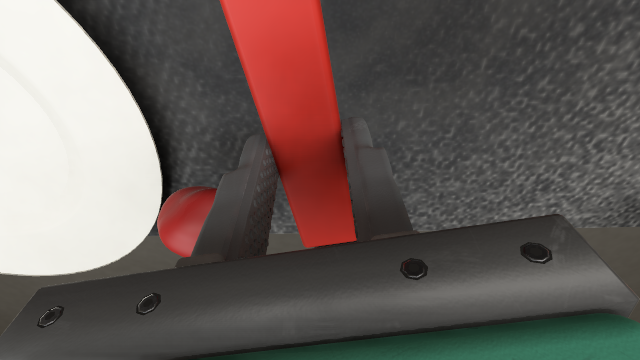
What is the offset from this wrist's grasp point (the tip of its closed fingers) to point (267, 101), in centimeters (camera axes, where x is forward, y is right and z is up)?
(-2.4, -1.5, 1.4)

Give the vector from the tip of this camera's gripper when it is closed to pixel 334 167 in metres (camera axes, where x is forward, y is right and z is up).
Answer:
(-0.003, 0.012, -0.010)

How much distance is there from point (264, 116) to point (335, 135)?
3.0 centimetres

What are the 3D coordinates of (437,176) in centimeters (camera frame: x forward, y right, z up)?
(29.4, 10.4, 0.3)

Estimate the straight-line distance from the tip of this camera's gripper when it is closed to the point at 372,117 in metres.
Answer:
0.118

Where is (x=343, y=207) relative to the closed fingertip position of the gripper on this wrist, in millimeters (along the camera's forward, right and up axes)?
(13, 17, -30)

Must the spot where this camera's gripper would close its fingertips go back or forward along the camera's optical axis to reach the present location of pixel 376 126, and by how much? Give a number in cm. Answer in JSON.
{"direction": "forward", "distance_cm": 11.0}

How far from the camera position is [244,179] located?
0.384ft

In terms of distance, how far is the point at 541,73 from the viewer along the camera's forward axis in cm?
23.6

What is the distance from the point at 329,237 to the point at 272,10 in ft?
0.373

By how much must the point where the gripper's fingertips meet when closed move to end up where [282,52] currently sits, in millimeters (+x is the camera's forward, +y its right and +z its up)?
(-36, -8, 28)

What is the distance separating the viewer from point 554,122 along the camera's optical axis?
26.1 cm

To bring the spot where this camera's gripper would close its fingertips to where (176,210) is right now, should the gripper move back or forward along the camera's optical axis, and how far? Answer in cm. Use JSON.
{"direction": "forward", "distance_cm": 6.6}

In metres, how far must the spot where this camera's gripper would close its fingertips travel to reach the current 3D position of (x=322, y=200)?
0.028

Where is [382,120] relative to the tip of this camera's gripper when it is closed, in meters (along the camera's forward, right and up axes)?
(0.106, 0.054, 0.030)

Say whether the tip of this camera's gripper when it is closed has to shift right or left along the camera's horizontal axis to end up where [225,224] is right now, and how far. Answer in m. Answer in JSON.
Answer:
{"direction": "left", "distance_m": 0.023}

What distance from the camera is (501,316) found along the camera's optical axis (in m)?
0.050

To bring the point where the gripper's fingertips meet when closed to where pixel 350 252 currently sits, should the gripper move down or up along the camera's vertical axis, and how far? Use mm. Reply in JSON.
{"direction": "down", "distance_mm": 30}

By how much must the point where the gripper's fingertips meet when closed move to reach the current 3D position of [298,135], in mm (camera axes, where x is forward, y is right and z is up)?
(-14, -4, 2)

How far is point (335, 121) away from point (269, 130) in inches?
1.07
